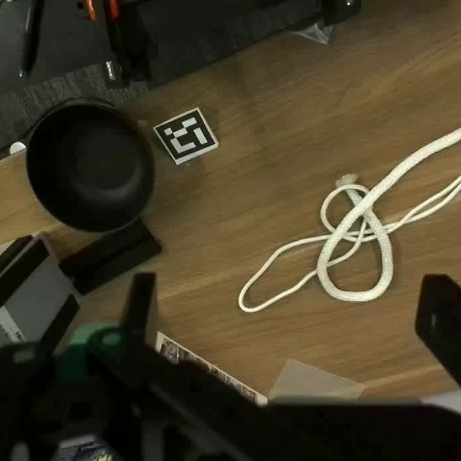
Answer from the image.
[request] Between the marker block at [187, 135] and the black bowl at [93, 167], what's the distance in metres? Answer in JSON.
[reply] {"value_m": 0.149}
[request] How far should the jaws open to grab the marker block at [187, 135] in metres? Answer in JSON.
[reply] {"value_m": 0.068}
[request] From this vantage point, how far off is the marker block at [187, 135] in metres? Answer in JSON.
[reply] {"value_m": 0.651}
[request] Depth estimate for the black bowl at [93, 167], please. I need it in metres. Answer in JSON.
[reply] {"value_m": 0.700}
